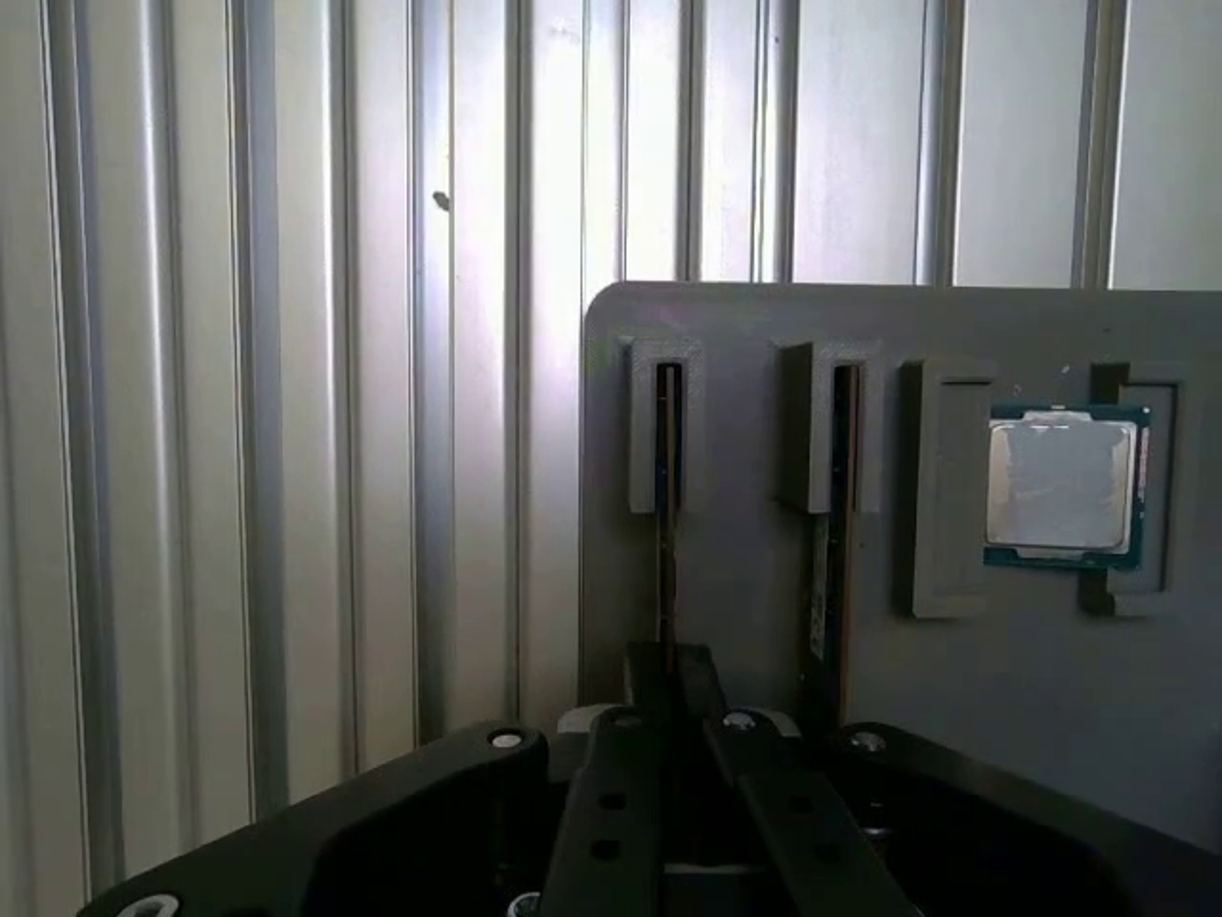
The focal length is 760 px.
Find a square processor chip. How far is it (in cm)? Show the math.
Position in the image: (1066, 467)
Endpoints: (1063, 565), (1070, 407)
Size in the image = √((1070 − 1063)² + (565 − 407)²) = 158 px
Actual size ≈ 3.6 cm
Distance from the camera = focal length × actual size / size in the image = 760 × 3.6 / 158 = 17.3 cm
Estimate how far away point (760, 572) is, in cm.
17.4
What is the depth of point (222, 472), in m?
0.176
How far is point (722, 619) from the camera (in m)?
0.174
